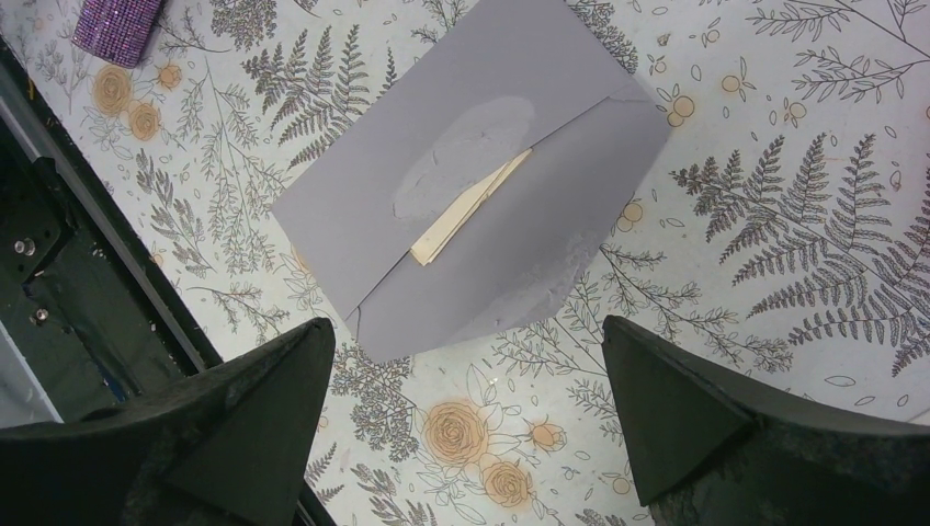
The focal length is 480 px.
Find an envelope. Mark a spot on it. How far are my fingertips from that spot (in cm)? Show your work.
Where the fingertips would meet: at (467, 326), depth: about 14.9 cm
Envelope: at (518, 87), depth: about 26.6 cm
Forward = object depth - fingertip depth = 26.6 - 14.9 = 11.7 cm
Right of the fingertips: about 2.8 cm
Down from the fingertips: about -12.0 cm
Distance = sqrt(forward^2 + right^2 + down^2) = sqrt(11.7^2 + 2.8^2 + (-12.0)^2) = 17.0 cm
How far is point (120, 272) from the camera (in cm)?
35.7
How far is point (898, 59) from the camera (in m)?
0.220
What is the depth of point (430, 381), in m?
0.289
